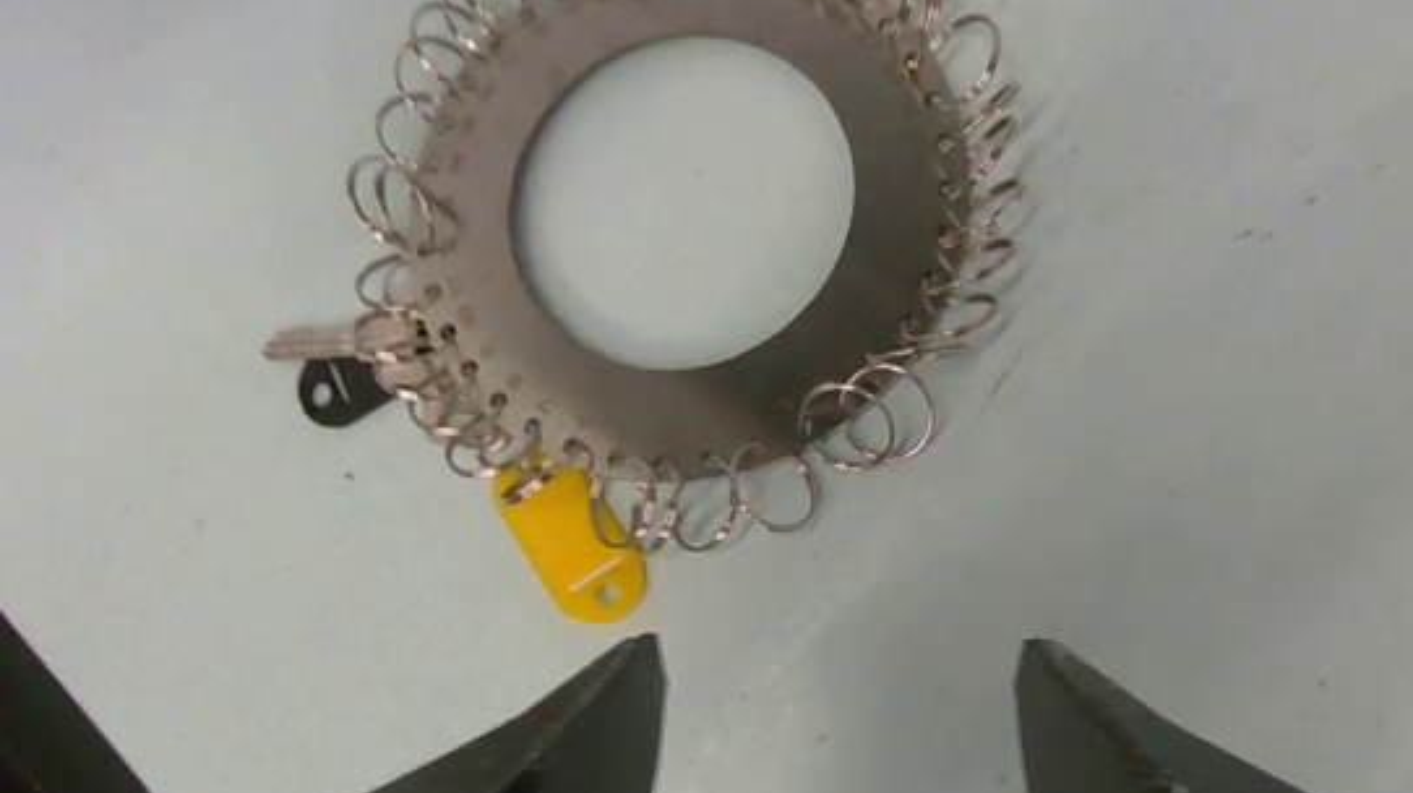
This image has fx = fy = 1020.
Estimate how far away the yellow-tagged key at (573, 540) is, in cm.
25.0
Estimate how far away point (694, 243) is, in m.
0.25
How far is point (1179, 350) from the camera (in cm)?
22.8
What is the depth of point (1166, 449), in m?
0.23
